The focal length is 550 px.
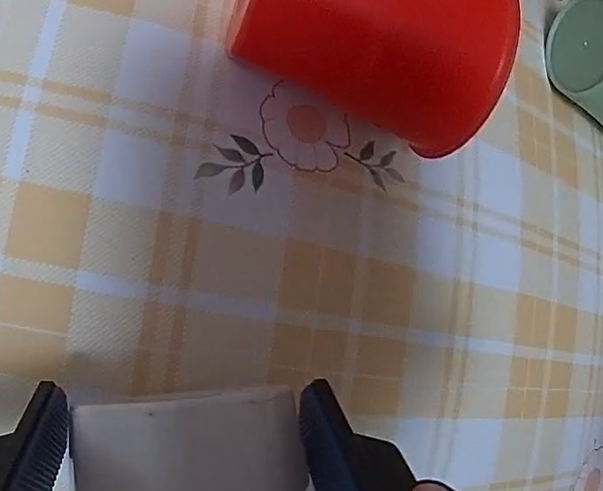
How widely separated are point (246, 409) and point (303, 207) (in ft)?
0.24

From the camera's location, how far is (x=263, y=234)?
0.505 feet

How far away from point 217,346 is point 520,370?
0.422 ft

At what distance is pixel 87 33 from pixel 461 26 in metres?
0.10

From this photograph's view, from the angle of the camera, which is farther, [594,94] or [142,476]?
[594,94]

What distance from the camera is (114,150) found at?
0.14 m

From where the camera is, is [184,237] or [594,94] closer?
[184,237]

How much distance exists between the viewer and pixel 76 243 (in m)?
0.13

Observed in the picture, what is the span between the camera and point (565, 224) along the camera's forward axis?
0.752 feet

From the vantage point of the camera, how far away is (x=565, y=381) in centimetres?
22.0

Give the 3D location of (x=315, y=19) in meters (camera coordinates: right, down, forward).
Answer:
(0.005, -0.053, 0.123)

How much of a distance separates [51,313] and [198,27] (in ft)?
0.30

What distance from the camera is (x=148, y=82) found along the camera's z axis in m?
0.14

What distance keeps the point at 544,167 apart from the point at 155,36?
0.17m

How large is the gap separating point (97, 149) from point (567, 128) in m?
0.22

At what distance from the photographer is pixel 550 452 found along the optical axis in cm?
21.2

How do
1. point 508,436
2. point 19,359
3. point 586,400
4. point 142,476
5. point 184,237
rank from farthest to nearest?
point 586,400
point 508,436
point 184,237
point 19,359
point 142,476

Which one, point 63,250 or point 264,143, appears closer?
point 63,250

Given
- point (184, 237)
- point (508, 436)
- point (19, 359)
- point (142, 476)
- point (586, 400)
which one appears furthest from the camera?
point (586, 400)

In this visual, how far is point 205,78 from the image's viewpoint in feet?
0.50

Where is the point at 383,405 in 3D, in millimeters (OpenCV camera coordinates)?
(28, 50, 169)

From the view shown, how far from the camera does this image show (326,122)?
169mm

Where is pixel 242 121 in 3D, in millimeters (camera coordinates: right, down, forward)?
(-17, -36, 155)
